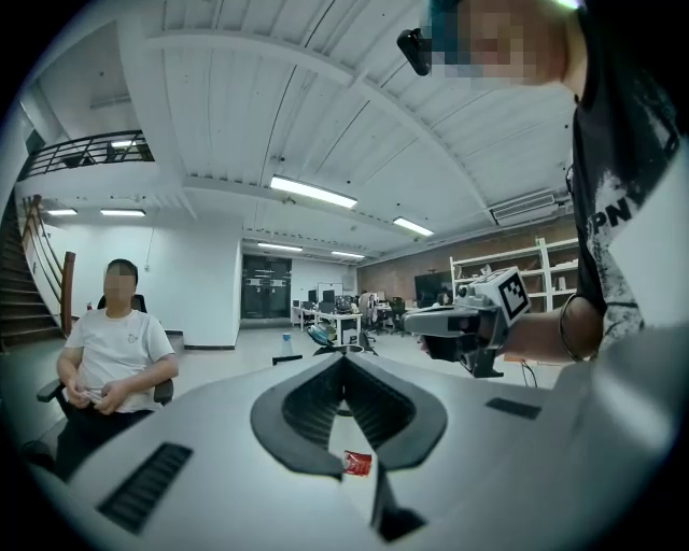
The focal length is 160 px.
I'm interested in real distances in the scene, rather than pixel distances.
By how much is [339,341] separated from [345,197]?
2.551m

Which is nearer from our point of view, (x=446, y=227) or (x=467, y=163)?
(x=467, y=163)

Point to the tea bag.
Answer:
(355, 462)

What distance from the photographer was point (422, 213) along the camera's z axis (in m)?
3.227

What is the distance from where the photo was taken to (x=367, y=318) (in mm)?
3786

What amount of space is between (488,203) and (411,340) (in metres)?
3.557

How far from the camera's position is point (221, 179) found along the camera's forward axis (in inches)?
76.45

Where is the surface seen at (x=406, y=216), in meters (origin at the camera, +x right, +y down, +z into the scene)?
(1.403, -1.308, 3.429)

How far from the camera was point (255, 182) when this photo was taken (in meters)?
2.164

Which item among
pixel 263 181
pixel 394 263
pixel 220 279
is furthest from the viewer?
pixel 394 263

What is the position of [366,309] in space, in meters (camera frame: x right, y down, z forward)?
(0.541, 0.853, 3.877)

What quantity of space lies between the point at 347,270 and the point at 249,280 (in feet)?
10.245

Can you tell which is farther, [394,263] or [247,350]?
[394,263]

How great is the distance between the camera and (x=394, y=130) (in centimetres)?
140.6

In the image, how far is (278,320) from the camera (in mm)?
4976

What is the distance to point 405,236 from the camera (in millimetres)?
4057

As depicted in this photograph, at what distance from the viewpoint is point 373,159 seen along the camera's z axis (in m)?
1.876

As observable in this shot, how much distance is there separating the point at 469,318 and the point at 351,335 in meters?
3.709
